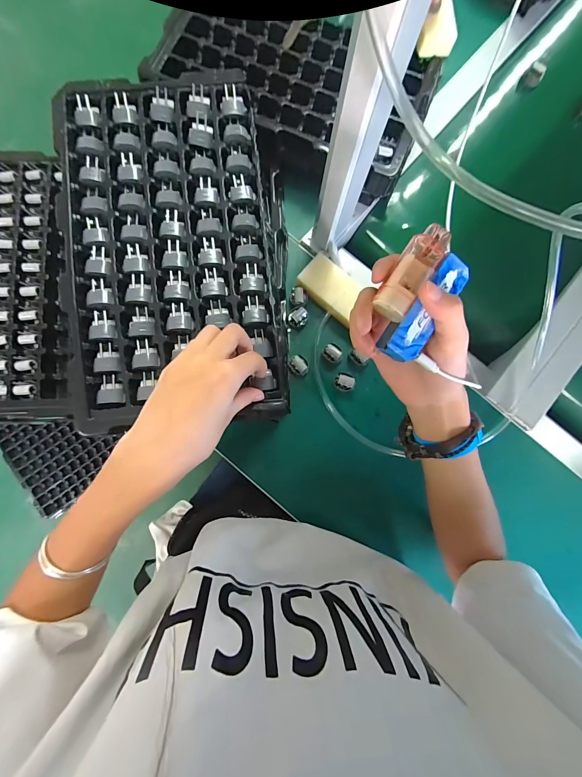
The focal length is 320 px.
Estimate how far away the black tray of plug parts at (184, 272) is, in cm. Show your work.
Opposite edges: (90, 82), (120, 432)
Actual size ~ 35.4 cm
Size in pixels = sqrt((120 - 90)**2 + (432 - 82)**2) = 351 px
Distance from the camera = focal length * actual size / size in pixels = 320 * 35.4 / 351 = 32.3 cm
